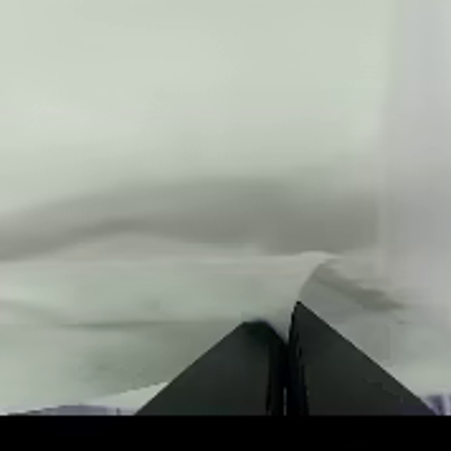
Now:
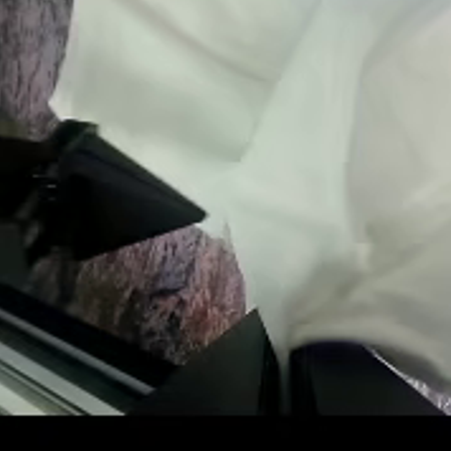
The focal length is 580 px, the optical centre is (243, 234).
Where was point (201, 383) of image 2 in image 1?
on the gripper
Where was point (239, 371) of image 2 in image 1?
on the gripper
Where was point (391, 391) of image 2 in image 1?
on the gripper
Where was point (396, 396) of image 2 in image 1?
on the gripper
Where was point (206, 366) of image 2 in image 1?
on the gripper
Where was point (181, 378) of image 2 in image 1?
on the gripper
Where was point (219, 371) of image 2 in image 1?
on the gripper
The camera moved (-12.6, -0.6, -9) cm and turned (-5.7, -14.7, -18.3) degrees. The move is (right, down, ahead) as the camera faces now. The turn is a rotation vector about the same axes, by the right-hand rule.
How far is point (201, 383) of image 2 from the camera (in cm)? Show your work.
Match in image 1: it moves with the camera, so can't triangulate
Estimated depth: about 11.2 cm
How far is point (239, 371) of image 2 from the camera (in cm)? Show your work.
Match in image 1: it moves with the camera, so can't triangulate
Estimated depth: about 11.8 cm
